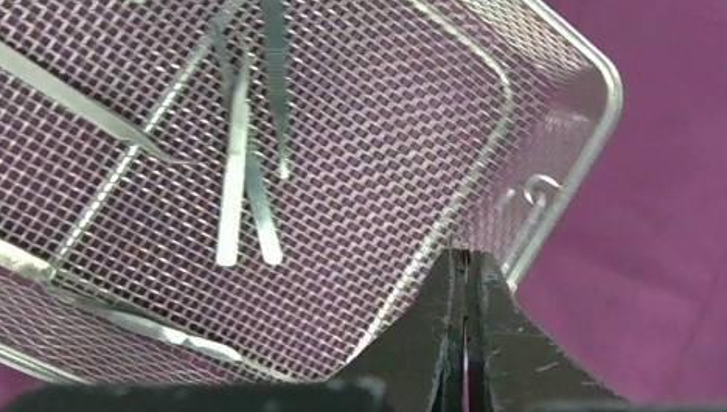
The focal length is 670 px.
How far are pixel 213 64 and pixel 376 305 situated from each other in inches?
6.10

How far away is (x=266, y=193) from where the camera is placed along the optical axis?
35.5 centimetres

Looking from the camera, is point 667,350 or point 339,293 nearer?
point 339,293

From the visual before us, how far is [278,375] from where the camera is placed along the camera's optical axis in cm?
37.8

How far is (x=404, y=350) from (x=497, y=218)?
0.277 meters

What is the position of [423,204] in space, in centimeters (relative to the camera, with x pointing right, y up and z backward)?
(3.5, 0.1, -37.9)

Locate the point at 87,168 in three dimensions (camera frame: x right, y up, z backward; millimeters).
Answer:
(-128, 18, -339)

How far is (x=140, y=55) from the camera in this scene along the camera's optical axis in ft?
1.095

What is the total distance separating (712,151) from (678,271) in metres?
0.084

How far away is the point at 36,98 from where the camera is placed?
1.090 feet

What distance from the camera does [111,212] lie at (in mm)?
345

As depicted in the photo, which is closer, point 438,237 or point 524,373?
point 524,373

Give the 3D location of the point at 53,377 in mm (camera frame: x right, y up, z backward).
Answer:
(-120, -66, -287)

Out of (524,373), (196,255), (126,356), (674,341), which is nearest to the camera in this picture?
(524,373)

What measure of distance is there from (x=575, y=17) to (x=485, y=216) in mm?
131

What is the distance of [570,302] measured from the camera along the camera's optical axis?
41.6 cm

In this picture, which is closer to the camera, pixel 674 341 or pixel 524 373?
pixel 524 373

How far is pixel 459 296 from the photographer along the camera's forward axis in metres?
0.112

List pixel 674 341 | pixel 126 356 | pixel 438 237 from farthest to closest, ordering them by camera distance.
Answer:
pixel 674 341
pixel 438 237
pixel 126 356

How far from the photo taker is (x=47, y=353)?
29.7 cm

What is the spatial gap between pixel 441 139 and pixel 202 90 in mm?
127

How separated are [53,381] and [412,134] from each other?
20.1cm

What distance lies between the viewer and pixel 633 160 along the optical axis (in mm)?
407
